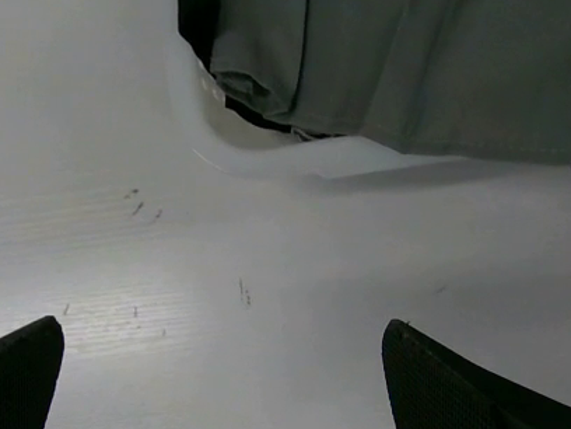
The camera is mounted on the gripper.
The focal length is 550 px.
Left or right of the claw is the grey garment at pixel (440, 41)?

right

